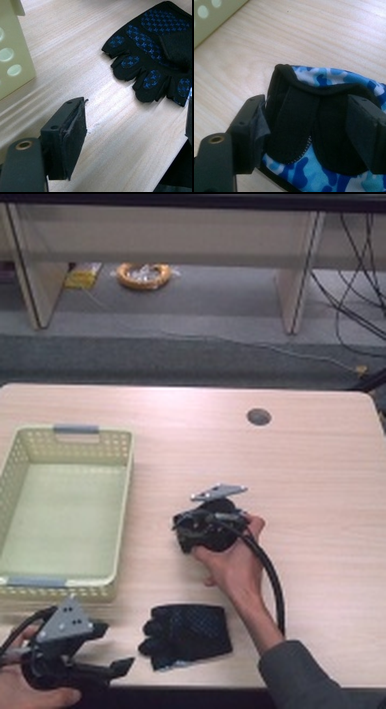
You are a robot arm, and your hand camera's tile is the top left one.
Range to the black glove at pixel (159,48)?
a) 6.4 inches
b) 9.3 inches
a

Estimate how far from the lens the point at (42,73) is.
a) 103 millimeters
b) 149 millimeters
b

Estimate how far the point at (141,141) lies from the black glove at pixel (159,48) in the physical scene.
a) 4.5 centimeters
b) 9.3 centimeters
b

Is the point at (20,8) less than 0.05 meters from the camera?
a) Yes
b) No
b

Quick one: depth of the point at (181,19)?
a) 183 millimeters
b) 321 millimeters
a

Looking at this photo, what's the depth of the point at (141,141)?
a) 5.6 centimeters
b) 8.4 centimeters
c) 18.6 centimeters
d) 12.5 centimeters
d

